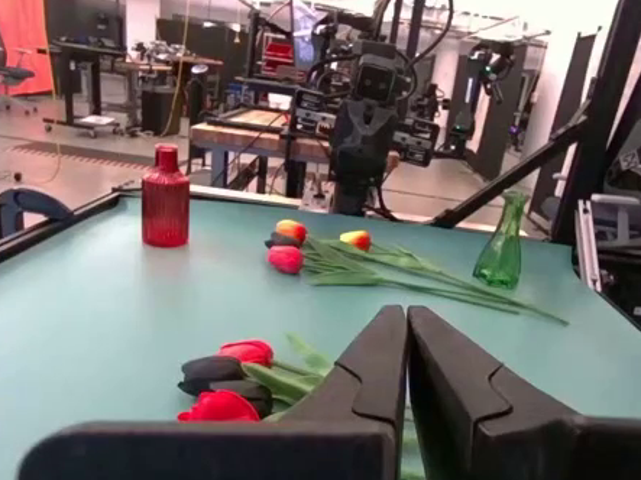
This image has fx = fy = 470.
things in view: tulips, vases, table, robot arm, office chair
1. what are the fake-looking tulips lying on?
the teal tabletop
2. Which is farther out, point column 530, row 9 or point column 508, row 229?
Point column 530, row 9 is the more distant one.
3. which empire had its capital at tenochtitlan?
the aztec empire
4. From the camera's point of view, is point column 540, row 15 more than 300 in away? Reply YES or NO.
NO
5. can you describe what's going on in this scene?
a dark gripper is reaching over a teal tabletop with two bunches of tulips lying on it, plus a red vase and a green one. behind the table there's robot equipment and a workshop-like room with desks and a chair.
6. Camera distance of the red vase @ column 164, row 197? [inches]
Its depth is about 24.0 in.
7. what is distance of point column 80, row 370 to the camera
[inches]
That's 14.5 in.
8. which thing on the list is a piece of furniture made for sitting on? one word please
chair
